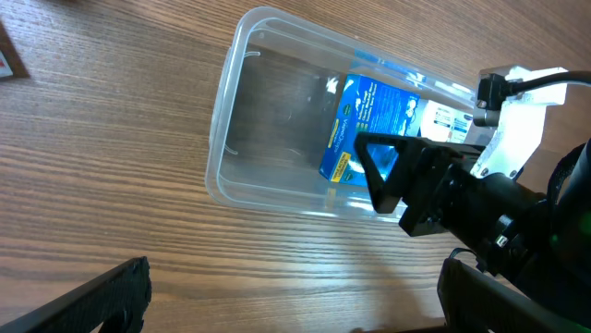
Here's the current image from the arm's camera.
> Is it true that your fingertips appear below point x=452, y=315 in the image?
No.
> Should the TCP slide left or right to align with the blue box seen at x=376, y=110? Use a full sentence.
In the photo, the blue box seen at x=376, y=110 is found to the right of the gripper.
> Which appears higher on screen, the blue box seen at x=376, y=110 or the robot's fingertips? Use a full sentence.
The blue box seen at x=376, y=110 is higher in the 2D image.
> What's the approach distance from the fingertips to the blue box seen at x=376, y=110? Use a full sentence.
In the pointing direction, the distance still to close between the jaws and the blue box seen at x=376, y=110 is 23.0 cm.
